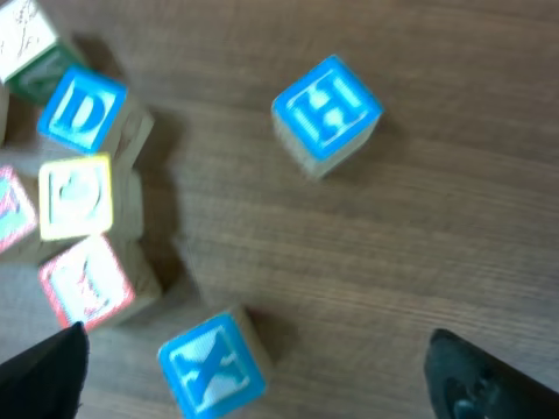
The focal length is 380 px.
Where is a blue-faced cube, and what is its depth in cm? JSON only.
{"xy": [96, 120], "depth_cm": 14.8}
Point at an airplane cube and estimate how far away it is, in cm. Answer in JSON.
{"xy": [32, 52], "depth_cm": 15.6}
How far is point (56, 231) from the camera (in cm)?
14.3
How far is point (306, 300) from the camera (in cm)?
15.8
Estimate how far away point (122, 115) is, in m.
0.152
